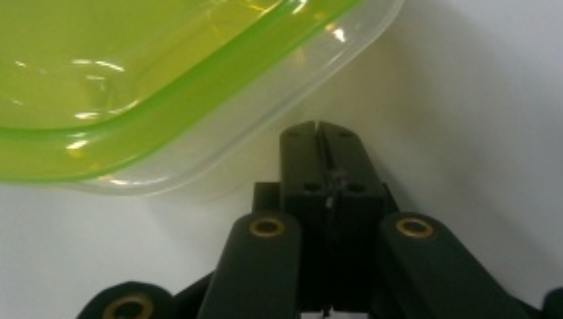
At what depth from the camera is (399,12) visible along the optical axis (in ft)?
0.422

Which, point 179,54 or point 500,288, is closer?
point 500,288

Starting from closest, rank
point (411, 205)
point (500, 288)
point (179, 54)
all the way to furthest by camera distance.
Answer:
point (500, 288) < point (411, 205) < point (179, 54)

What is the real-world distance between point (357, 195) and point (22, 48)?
135 mm

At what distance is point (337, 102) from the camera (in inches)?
4.63

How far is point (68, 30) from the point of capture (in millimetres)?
148

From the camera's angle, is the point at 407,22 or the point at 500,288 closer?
the point at 500,288

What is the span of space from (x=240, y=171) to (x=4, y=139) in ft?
0.219

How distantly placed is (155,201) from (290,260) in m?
0.068

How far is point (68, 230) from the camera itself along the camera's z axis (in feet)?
0.399

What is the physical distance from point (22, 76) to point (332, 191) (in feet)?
0.385

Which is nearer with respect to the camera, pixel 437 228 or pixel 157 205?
pixel 437 228

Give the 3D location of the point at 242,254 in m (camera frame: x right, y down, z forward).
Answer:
(-0.006, 0.014, 0.065)

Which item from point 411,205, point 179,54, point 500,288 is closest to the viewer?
point 500,288

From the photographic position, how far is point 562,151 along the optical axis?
0.108 metres

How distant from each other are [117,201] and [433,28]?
0.106 m

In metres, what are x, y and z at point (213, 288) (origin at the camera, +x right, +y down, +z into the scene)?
(-0.009, 0.017, 0.059)

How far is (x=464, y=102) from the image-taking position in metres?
0.118

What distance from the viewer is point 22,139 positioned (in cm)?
11.5

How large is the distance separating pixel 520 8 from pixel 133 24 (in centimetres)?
12.2

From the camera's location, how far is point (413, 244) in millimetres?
67

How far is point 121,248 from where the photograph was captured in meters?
0.117

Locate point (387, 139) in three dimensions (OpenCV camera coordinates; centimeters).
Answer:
(2.9, -0.5, 11.7)
